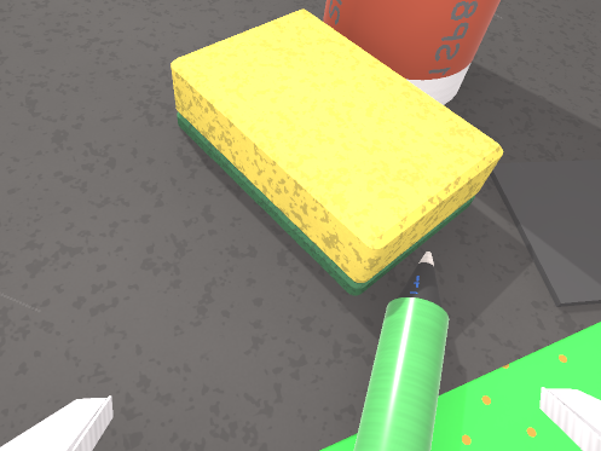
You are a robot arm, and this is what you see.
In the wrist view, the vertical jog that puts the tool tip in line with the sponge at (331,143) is 5.5cm up.
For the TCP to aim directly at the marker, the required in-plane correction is 1.5cm right and 0.1cm down.
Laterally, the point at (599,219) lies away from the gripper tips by 9.4cm right.
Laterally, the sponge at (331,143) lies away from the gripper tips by 0.4cm right.
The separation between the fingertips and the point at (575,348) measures 7.6cm.
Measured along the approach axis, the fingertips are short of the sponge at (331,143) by 3.7cm.
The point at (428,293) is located 3.9cm from the end effector's fingertips.
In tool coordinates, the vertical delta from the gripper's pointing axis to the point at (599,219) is 3.1cm up.
